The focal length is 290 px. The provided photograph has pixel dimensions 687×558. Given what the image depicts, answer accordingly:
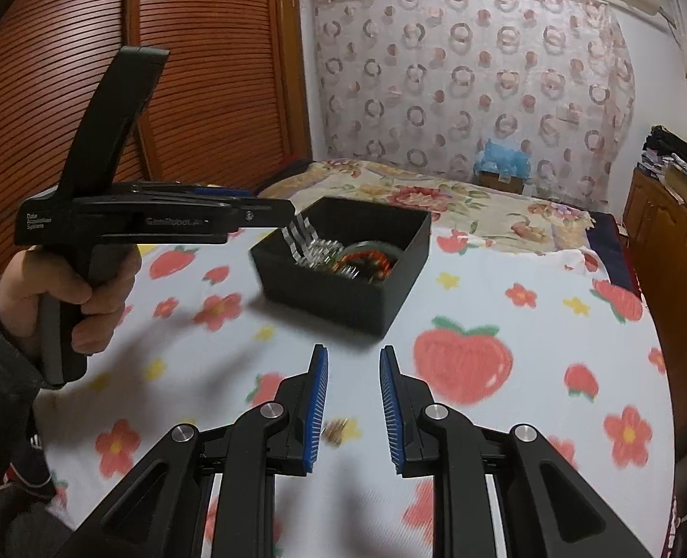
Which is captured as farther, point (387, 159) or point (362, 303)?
point (387, 159)

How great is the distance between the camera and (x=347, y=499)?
134 mm

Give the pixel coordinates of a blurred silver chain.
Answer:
(302, 242)

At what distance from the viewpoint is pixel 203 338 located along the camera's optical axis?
247 millimetres

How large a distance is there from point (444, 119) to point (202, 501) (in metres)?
2.16

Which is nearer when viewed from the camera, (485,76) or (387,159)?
(485,76)

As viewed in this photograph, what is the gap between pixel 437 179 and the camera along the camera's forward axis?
4.256 ft

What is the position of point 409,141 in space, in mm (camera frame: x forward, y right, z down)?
(1942, 473, -1005)

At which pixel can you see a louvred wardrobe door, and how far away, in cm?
(189, 105), 79.9 cm

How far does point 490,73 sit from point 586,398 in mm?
2028

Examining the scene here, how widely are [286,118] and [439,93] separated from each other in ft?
3.62

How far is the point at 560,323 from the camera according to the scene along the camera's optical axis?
214 mm

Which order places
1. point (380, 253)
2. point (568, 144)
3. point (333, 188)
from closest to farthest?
1. point (380, 253)
2. point (333, 188)
3. point (568, 144)

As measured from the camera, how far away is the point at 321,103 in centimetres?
207.4

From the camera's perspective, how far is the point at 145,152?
723 mm

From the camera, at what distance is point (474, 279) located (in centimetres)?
27.6

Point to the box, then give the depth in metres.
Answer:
(355, 300), 0.217 metres

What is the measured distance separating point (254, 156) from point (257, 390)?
3.908ft

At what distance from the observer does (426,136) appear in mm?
1862

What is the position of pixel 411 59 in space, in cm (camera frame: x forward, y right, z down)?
(156.1, 44.7, -150.7)
